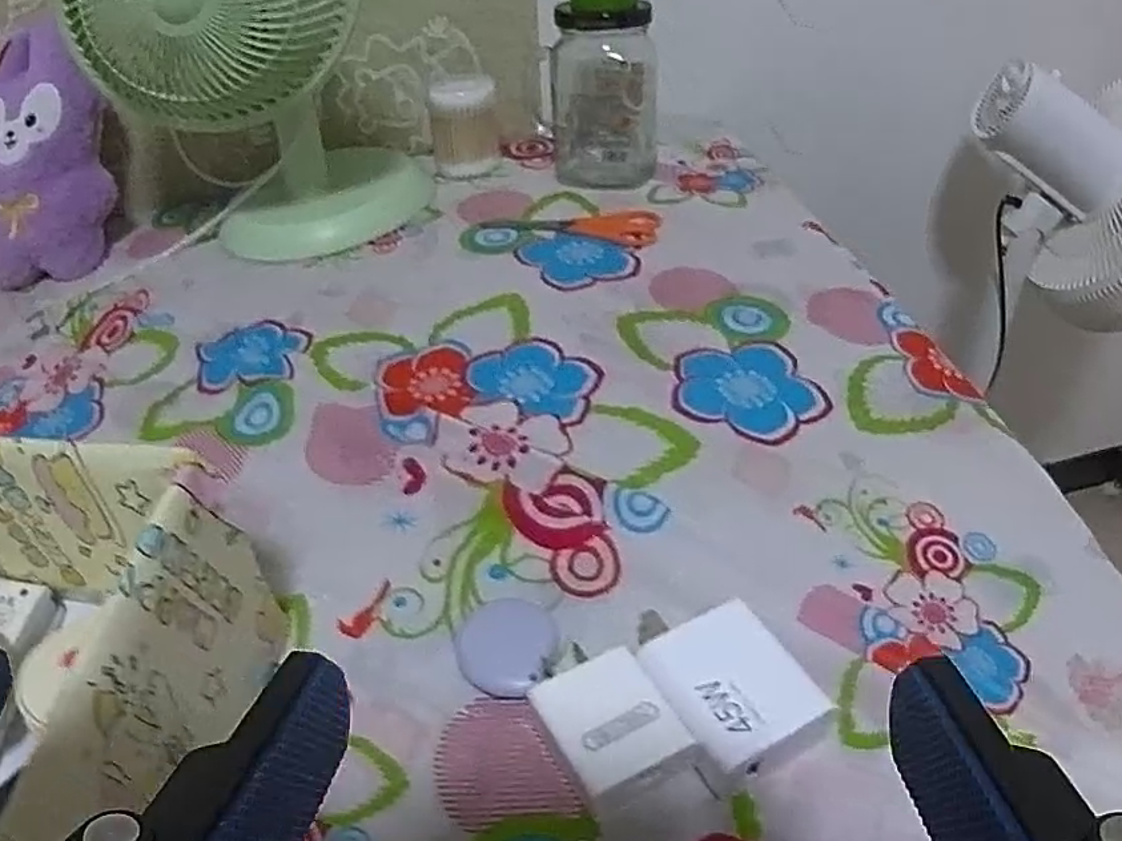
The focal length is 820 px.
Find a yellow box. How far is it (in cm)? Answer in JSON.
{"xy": [198, 600], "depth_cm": 23.7}
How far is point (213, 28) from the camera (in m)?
0.39
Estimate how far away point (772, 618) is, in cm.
30.8
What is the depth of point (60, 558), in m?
0.28
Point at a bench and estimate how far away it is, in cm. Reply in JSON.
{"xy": [757, 309], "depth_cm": 47.5}
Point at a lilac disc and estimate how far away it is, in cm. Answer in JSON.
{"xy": [509, 646], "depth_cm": 29.3}
